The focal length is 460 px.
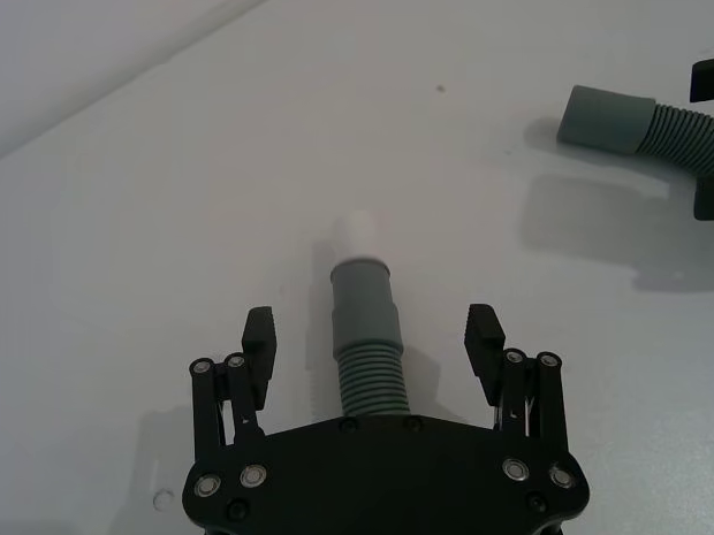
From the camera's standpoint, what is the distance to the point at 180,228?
0.229 meters

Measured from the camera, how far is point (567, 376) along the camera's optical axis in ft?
0.581

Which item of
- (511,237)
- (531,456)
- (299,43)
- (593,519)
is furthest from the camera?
(299,43)

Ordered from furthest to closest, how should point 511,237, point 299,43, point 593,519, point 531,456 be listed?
1. point 299,43
2. point 511,237
3. point 593,519
4. point 531,456

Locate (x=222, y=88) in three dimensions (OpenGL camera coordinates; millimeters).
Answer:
(-85, 114, -287)

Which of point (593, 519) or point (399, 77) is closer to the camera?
point (593, 519)

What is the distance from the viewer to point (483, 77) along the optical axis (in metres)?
0.290

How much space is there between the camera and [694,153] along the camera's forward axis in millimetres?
226

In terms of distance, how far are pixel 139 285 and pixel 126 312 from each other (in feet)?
0.046

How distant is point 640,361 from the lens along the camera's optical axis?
0.183 m

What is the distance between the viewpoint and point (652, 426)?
0.551ft

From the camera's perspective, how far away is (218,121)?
0.270 metres

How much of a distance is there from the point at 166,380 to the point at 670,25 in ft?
1.388

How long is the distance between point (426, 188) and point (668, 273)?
0.394 feet

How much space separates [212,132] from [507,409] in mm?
223

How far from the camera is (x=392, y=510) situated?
0.091 metres

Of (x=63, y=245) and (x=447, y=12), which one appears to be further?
(x=447, y=12)

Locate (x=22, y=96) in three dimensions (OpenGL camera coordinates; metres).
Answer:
(-0.206, 0.106, -0.275)

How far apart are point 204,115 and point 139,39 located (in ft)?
0.300

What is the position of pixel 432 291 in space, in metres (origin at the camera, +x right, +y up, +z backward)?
(0.033, -0.010, -0.197)

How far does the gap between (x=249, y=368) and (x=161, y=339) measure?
0.075 m

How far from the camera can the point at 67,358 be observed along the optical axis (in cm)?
19.3

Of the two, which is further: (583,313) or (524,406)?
(583,313)
